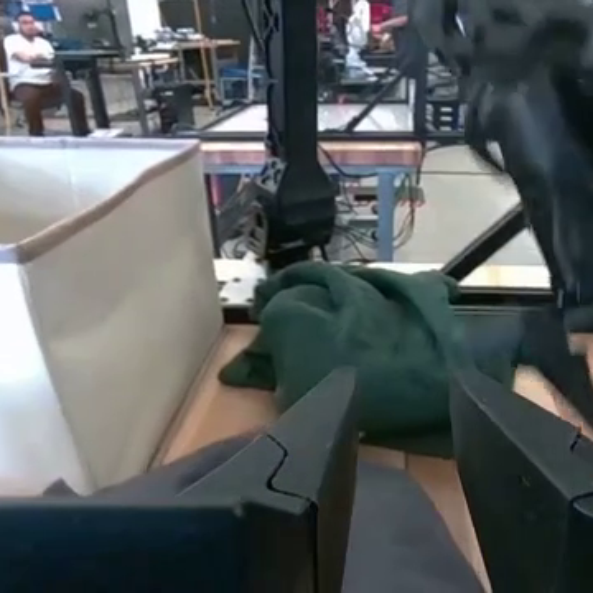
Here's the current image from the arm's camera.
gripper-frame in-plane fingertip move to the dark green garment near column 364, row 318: 1.0 cm to the left, then 11.2 cm down
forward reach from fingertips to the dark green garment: 32.2 cm
